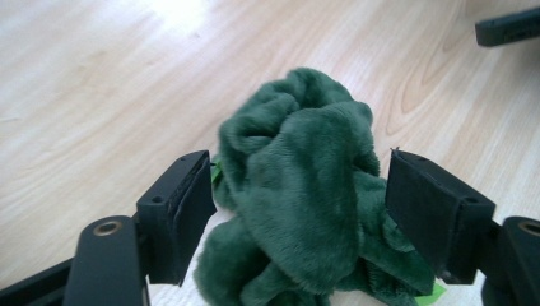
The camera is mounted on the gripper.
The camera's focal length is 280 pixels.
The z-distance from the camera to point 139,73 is 26.7 cm.
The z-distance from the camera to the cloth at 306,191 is 11.5 cm.
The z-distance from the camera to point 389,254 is 13.5 cm.
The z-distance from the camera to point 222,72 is 26.5 cm.
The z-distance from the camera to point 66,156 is 23.5 cm.
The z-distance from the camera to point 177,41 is 28.1 cm.
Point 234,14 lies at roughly 29.4 cm from the camera.
